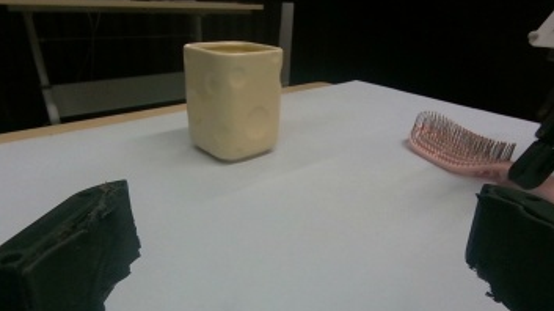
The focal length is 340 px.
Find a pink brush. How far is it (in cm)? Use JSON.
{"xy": [474, 156], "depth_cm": 37.9}
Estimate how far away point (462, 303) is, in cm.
20.5
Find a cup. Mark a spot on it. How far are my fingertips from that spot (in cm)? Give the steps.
Where the fingertips would meet: pixel (297, 205), depth ~ 11.4 cm
Cup: pixel (233, 68), depth ~ 30.9 cm
Forward = object depth - fingertip depth = 30.9 - 11.4 = 19.5 cm
Right of the fingertips ~ -4.2 cm
Down from the fingertips ~ -11.1 cm
Distance = sqrt(forward**2 + right**2 + down**2) = sqrt(19.5**2 + (-4.2)**2 + (-11.1)**2) = 22.8 cm
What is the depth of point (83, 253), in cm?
6.9
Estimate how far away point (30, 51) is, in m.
1.43
